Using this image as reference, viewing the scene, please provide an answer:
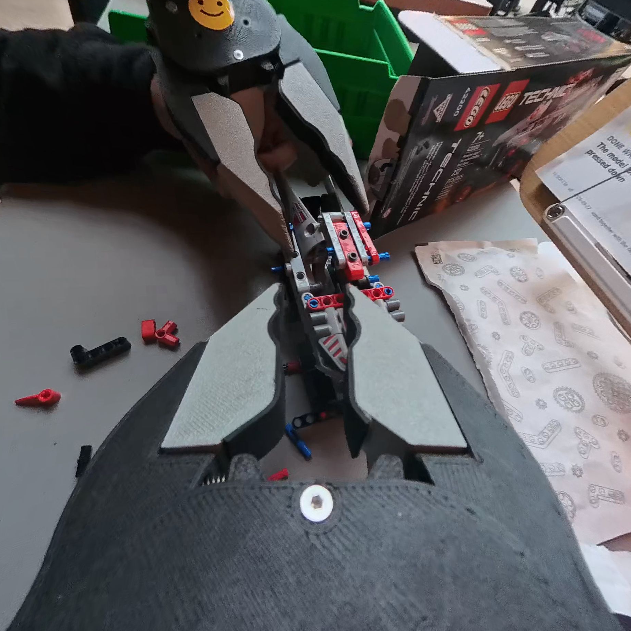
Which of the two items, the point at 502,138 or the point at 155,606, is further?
the point at 502,138

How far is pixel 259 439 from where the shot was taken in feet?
0.228

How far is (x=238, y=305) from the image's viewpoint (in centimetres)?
22.8

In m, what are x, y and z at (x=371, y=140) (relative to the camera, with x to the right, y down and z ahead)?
(0.069, -0.216, 0.337)

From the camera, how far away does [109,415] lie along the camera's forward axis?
0.572 ft

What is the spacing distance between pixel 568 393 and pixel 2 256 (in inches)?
17.76

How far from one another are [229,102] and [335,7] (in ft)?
1.188

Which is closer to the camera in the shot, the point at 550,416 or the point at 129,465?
the point at 129,465

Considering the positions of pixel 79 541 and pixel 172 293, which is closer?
pixel 79 541

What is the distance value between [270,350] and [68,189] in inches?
11.81

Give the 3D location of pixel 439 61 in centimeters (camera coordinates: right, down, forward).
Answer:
(10.2, -21.1, 22.6)

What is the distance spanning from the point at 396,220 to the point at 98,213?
0.928 feet

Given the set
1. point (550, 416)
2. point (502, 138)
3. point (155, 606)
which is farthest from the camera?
point (502, 138)

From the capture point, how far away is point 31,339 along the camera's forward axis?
0.188 metres

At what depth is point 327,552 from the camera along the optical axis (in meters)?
0.044

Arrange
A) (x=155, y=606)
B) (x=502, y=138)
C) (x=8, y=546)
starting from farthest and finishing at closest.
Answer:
(x=502, y=138) > (x=8, y=546) > (x=155, y=606)

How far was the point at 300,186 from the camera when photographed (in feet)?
1.021

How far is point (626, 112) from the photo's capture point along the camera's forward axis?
0.725 feet

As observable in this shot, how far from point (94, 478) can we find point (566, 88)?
0.436 m

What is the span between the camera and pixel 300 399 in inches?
7.85

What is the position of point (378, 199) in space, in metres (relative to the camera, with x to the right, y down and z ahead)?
(0.055, -0.103, 0.243)

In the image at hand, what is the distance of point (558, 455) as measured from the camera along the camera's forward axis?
0.643ft

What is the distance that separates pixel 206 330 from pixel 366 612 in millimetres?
198
